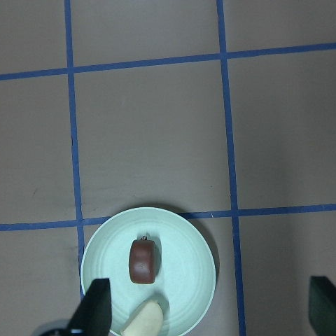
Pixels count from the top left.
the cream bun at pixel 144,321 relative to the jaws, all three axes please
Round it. Left by 3 inches, down by 7 inches, forward by 11 inches
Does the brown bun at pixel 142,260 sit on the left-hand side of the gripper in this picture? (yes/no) Yes
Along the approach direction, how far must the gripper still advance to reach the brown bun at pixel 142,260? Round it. 12 inches
